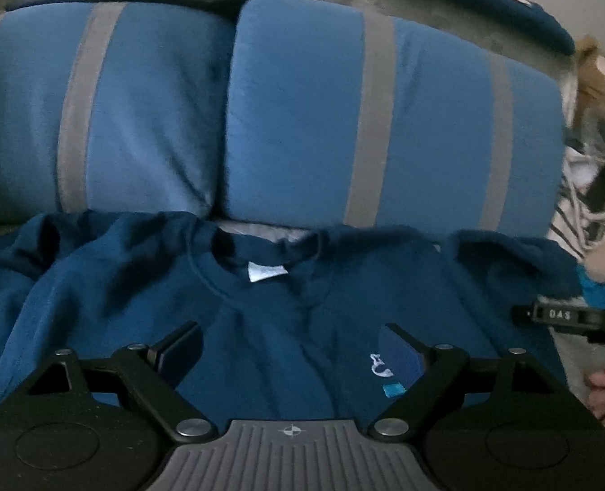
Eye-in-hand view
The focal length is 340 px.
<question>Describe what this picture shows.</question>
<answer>A black two-fingered gripper faces a dark blue sweatshirt spread out in front of blue cushions with grey stripes, with part of a hand visible at the right edge.</answer>
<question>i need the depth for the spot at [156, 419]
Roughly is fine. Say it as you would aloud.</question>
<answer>six centimetres</answer>
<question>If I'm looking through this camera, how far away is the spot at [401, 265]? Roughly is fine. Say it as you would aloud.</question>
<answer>thirty-seven centimetres</answer>
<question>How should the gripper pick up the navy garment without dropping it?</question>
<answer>Pinch a fold of fabric firmly</answer>
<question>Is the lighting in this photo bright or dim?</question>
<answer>Fairly dim</answer>
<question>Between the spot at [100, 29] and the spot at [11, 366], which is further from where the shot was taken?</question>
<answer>the spot at [100, 29]</answer>
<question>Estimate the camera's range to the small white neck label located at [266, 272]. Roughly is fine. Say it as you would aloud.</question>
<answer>thirty-four centimetres</answer>
